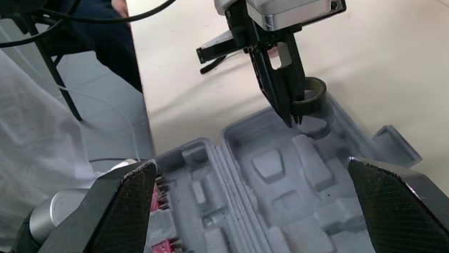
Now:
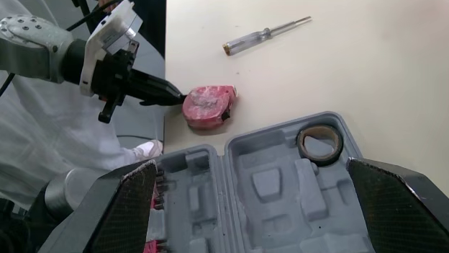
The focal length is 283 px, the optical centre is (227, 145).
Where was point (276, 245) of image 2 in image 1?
[291, 220]
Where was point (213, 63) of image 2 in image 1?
[190, 63]
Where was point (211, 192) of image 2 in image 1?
[215, 183]
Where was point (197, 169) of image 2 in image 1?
[195, 164]
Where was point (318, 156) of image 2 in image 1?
[313, 130]
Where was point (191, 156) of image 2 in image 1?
[188, 151]
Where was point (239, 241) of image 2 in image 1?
[255, 223]
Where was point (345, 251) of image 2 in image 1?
[358, 211]
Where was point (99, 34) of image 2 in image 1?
moved
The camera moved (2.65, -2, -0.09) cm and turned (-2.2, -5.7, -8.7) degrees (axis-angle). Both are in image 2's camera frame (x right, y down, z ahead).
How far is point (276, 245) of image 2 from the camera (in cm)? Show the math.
Match in image 1: (291, 220)
Lens distortion: small
Corrected for the turn = (291, 220) rotated by (2.2, 5.7, 8.7) degrees = (309, 221)
Shift in x = 309 - 276 = 33 px
Pixels from centre = 309 - 227 = 82 px
Depth = (focal length · move right - pixels from centre · move ahead) / shift = (283 · 2.65 - 82 · (-0.09)) / 33 = (749.95 - (-7.38)) / 33 = 757.33 / 33 = 22.9 cm
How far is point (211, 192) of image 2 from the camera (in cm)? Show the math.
Match in image 1: (215, 183)
Lens distortion: small
Corrected for the turn = (215, 183) rotated by (2.2, 5.7, 8.7) degrees = (238, 172)
Shift in x = 238 - 211 = 27 px
Pixels from centre = 238 - 227 = 11 px
Depth = (focal length · move right - pixels from centre · move ahead) / shift = (283 · 2.65 - 11 · (-0.09)) / 27 = (749.95 - (-0.99)) / 27 = 750.94 / 27 = 27.8 cm
